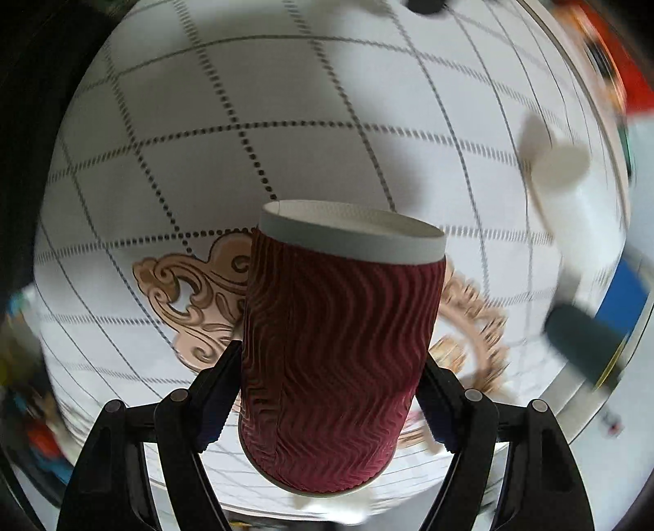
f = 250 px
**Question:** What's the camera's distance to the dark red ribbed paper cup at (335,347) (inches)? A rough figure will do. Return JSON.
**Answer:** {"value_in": 3}

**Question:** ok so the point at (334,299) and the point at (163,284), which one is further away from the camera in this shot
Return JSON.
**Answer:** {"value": "point at (163,284)"}

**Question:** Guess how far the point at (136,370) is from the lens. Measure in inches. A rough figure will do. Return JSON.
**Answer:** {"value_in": 6}

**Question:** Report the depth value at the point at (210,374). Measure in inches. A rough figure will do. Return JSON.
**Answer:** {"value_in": 3}

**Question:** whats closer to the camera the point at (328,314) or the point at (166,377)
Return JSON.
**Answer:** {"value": "point at (328,314)"}

